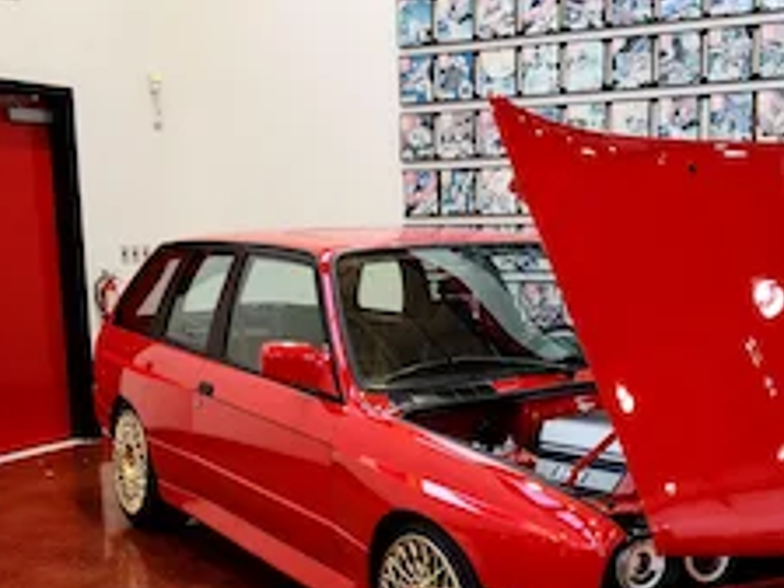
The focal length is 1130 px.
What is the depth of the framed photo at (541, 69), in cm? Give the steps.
Edge pixels: (539, 44), (539, 95)
Actual size ≈ 30.3 cm
Apparent size = 95 - 44 = 51 px
Distance from the camera = focal length × actual size / apparent size = 1130 × 30.3 / 51 = 671.4 cm
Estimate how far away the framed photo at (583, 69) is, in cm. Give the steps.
Edge pixels: (583, 40), (583, 92)
Actual size ≈ 30.1 cm
Apparent size = 92 - 40 = 52 px
Distance from the camera = focal length × actual size / apparent size = 1130 × 30.1 / 52 = 654.1 cm
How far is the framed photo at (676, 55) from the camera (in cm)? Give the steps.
Edge pixels: (678, 32), (678, 85)
Actual size ≈ 29.5 cm
Apparent size = 85 - 32 = 53 px
Distance from the camera = focal length × actual size / apparent size = 1130 × 29.5 / 53 = 629.0 cm
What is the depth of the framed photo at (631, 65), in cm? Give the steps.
Edge pixels: (631, 36), (631, 88)
Actual size ≈ 30.0 cm
Apparent size = 88 - 36 = 52 px
Distance from the camera = focal length × actual size / apparent size = 1130 × 30.0 / 52 = 651.9 cm
